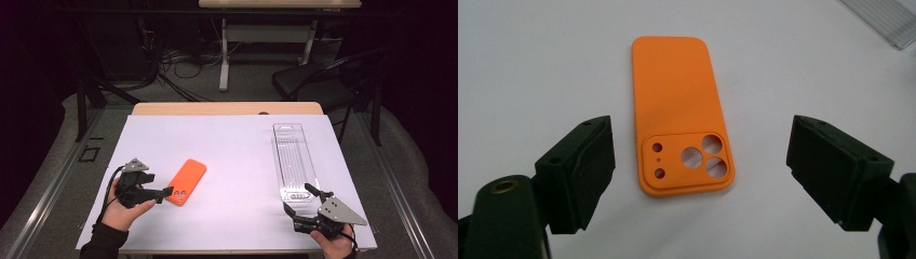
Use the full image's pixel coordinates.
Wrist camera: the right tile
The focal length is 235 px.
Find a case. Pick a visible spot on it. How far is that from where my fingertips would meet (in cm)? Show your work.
Where the fingertips would meet: pixel (697, 119), depth ≈ 10.8 cm
Case: pixel (678, 114), depth ≈ 19.9 cm
Ahead = object depth - fingertip depth = 19.9 - 10.8 = 9.1 cm
Right of the fingertips ≈ -1.2 cm
Down from the fingertips ≈ -0.9 cm
Distance = √(ahead² + right² + down²) = √(9.1² + (-1.2)² + (-0.9)²) = 9.2 cm
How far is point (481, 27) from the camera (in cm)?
21.4
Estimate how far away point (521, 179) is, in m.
0.068
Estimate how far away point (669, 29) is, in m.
0.253
